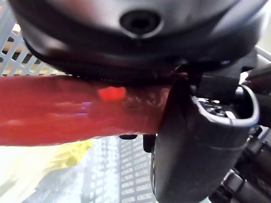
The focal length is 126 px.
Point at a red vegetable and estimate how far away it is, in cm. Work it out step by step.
Location: (63, 109)
Endpoints: (84, 81), (84, 139)
Apparent size = 139 - 81 = 58 px
Real size ~ 3.2 cm
Depth = focal length * real size / apparent size = 126 * 3.2 / 58 = 7.0 cm
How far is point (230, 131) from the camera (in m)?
0.044
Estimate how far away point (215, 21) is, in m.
0.040
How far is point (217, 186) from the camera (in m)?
0.061
